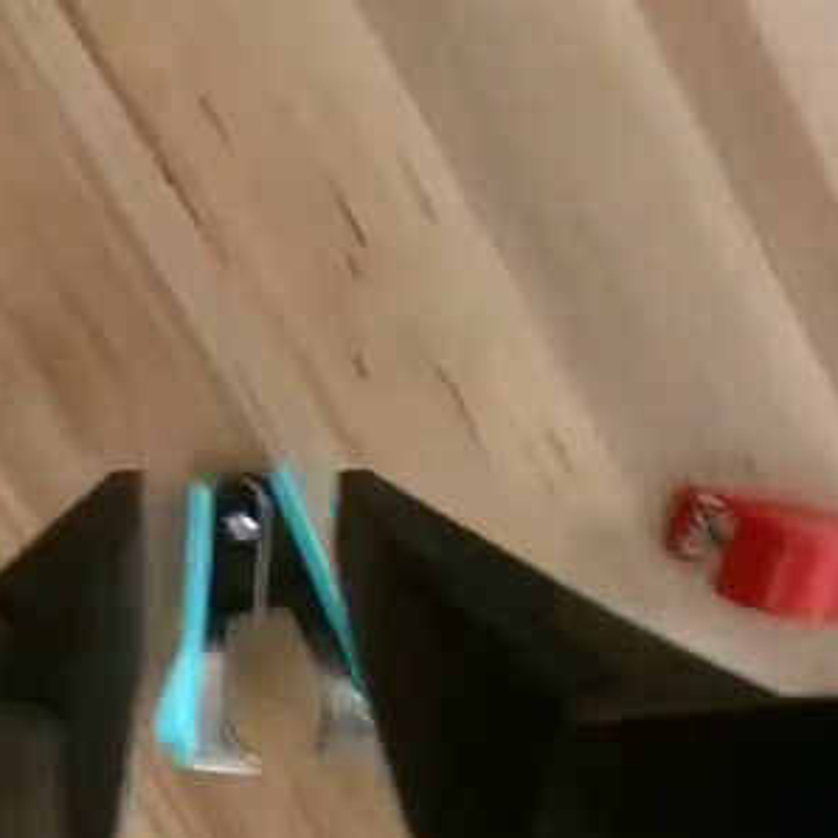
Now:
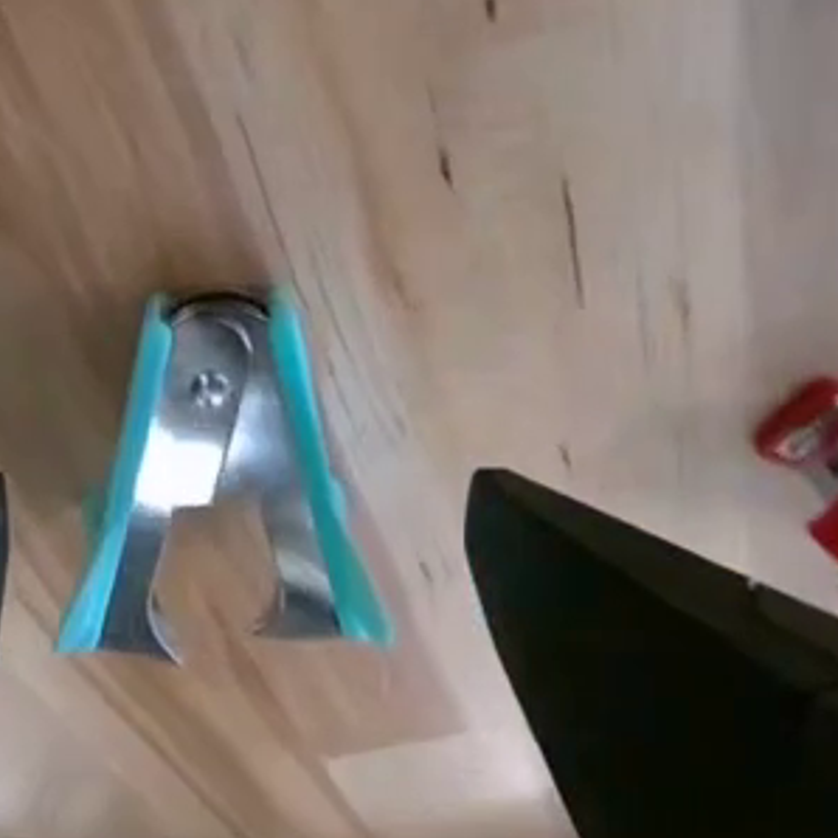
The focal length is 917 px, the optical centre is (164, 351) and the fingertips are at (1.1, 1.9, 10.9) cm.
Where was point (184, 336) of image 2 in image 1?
[218, 494]
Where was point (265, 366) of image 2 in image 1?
[278, 521]
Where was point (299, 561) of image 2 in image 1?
[340, 682]
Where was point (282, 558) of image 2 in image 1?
[328, 683]
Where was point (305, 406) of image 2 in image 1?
[311, 547]
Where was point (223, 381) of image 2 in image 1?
[249, 524]
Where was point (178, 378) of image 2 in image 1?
[218, 527]
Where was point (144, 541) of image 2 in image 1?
[216, 665]
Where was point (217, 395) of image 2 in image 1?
[246, 534]
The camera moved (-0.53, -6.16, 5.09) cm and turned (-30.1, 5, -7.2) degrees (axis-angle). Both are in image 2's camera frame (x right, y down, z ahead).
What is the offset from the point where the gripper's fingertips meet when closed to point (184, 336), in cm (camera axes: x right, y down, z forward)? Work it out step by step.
In image 1: (218, 494)
Lens distortion: small
With the camera's turn undone = (218, 494) rotated by (30.1, -5, 7.2) degrees = (150, -3)
Parallax in y = -3 - 336 = -339 px
Pixels from centre = -3 - 351 = -354 px
Depth = (focal length × move down - pixels from centre × move ahead) / parallax = (917 × (-6.16) - (-354) × 5.09) / (-339) = (-5648.72 - (-1801.86)) / (-339) = -3846.86 / (-339) = 11.3 cm
Right of the camera = (x - centre x) × depth / focal length = (184 - 164) × 11.3 / 917 = 0.2 cm
Down from the camera = (y - centre y) × depth / focal length = (336 - 351) × 11.3 / 917 = -0.2 cm
Offset = (right, down, depth) - fingertips = (0.2, -0.2, 11.3) - (1.1, 1.9, 10.9) = (-0.9, -2.1, 0.4) cm
Between the fingers? maybe
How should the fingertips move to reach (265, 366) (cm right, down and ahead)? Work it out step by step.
In image 1: (278, 521)
Lens distortion: small
With the camera's turn undone = (278, 521) rotated by (30.1, -5, 7.2) degrees = (207, 35)
Parallax in y = 35 - 366 = -331 px
Pixels from centre = 35 - 351 = -316 px
Depth = (focal length × move down - pixels from centre × move ahead) / parallax = (917 × (-6.16) - (-316) × 5.09) / (-331) = (-5648.72 - (-1608.44)) / (-331) = -4040.28 / (-331) = 12.2 cm
Right of the camera = (x - centre x) × depth / focal length = (265 - 164) × 12.2 / 917 = 1.3 cm
Down from the camera = (y - centre y) × depth / focal length = (366 - 351) × 12.2 / 917 = 0.2 cm
Offset = (right, down, depth) - fingertips = (1.3, 0.2, 12.2) - (1.1, 1.9, 10.9) = (0.2, -1.7, 1.3) cm
Between the fingers? no
